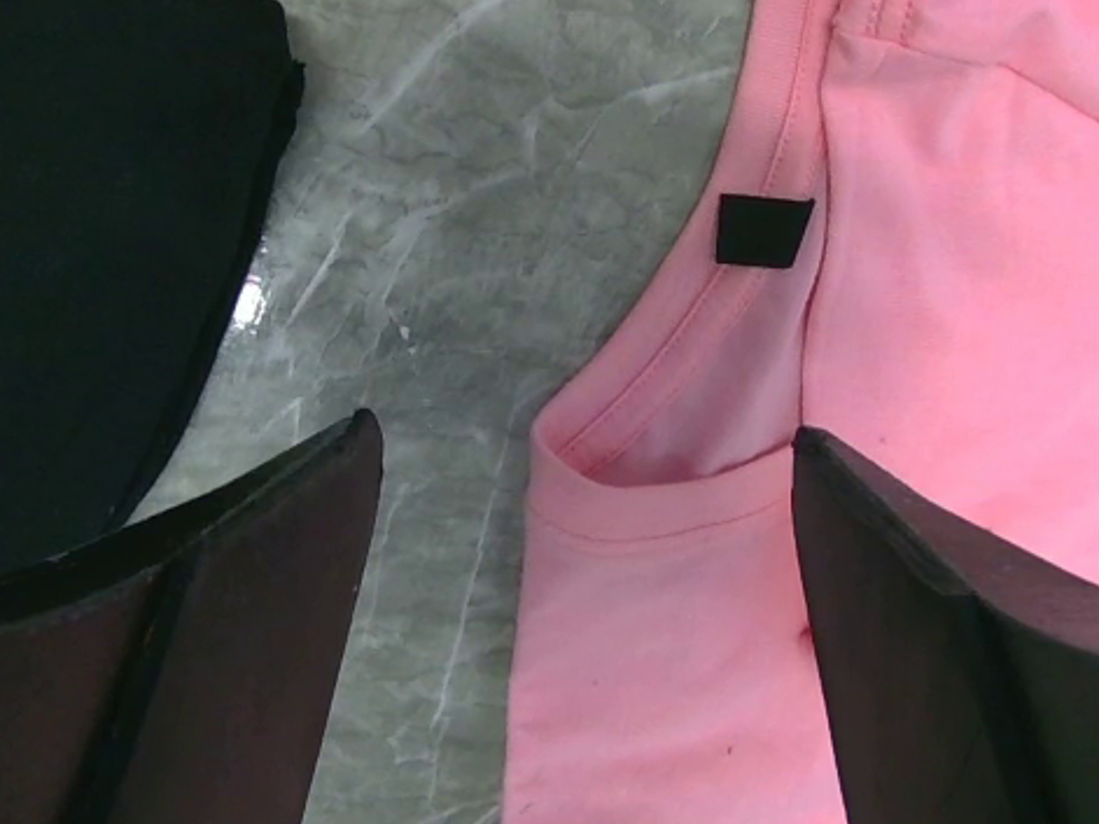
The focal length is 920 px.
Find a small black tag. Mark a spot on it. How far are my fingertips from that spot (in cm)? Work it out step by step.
Where the fingertips would meet: pixel (583, 443), depth ~ 14.9 cm
Small black tag: pixel (759, 229), depth ~ 20.5 cm
Forward = object depth - fingertip depth = 20.5 - 14.9 = 5.6 cm
Right of the fingertips ~ 3.7 cm
Down from the fingertips ~ -4.1 cm
Distance = sqrt(forward**2 + right**2 + down**2) = sqrt(5.6**2 + 3.7**2 + (-4.1)**2) = 7.9 cm
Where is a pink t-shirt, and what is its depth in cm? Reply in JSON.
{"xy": [1055, 73], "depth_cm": 21.1}
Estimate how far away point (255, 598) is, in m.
0.101
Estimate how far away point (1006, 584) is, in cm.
8.4
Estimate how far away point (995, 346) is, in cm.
23.5
